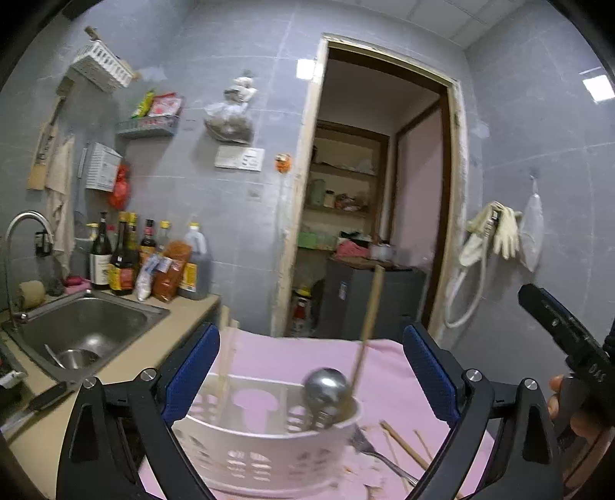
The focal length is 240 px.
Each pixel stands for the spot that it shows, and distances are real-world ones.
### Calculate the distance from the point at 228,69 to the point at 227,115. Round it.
0.32 meters.

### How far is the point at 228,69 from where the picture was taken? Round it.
0.71 meters.

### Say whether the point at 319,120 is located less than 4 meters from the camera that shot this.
Yes.

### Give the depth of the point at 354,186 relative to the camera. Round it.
2.19 meters.

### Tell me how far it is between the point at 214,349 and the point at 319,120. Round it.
2.28 meters.

